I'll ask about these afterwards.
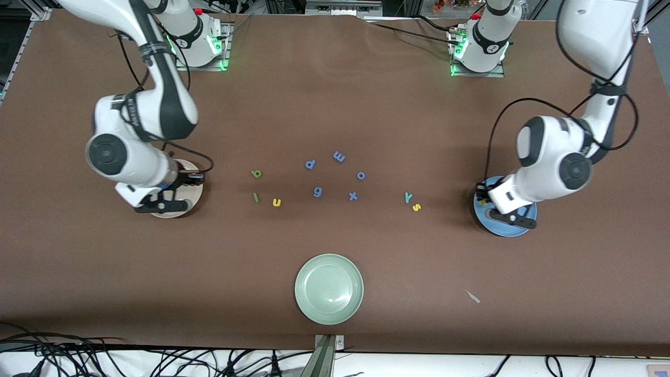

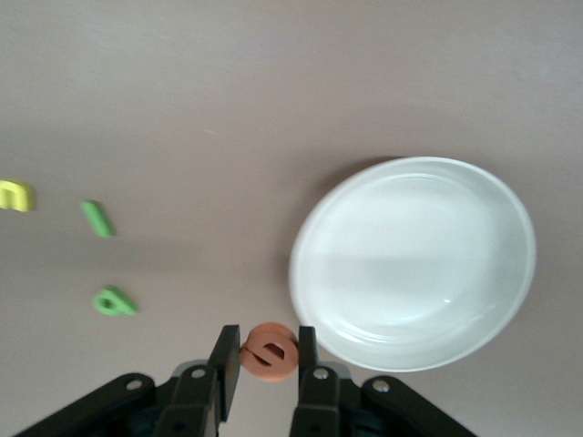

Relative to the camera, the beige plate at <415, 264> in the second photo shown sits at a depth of 0.308m.
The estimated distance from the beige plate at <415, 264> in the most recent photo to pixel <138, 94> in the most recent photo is 0.265m.
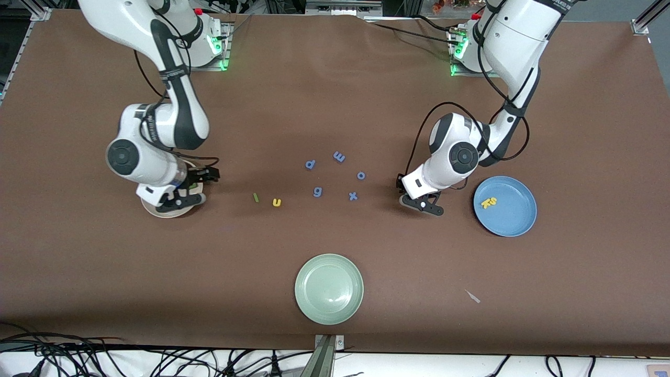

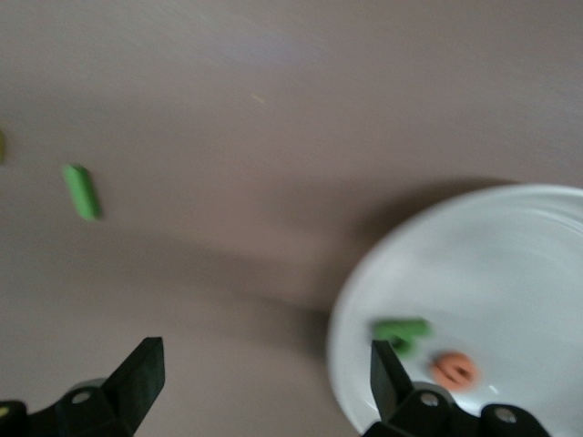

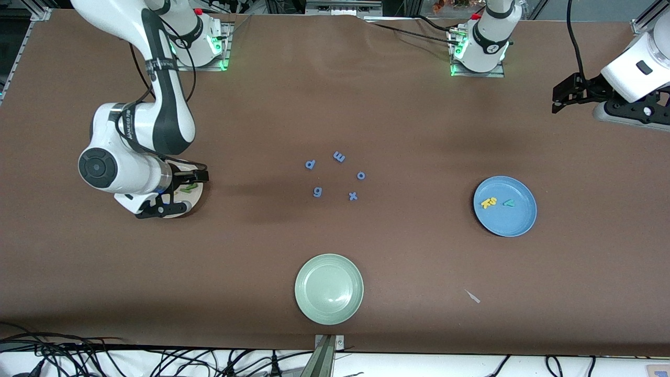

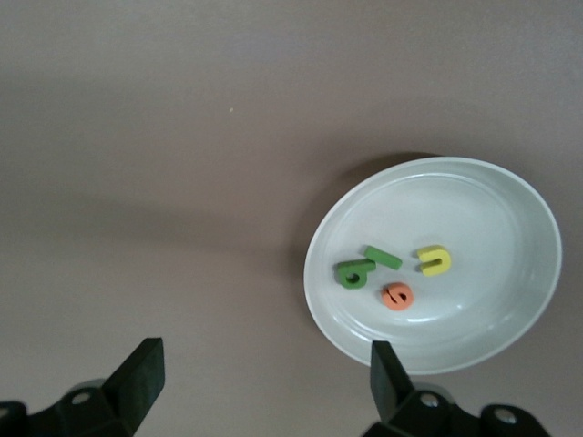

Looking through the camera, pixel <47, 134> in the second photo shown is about 0.274m away.
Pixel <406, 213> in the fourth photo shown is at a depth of 0.202m.
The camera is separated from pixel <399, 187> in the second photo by 0.283m.
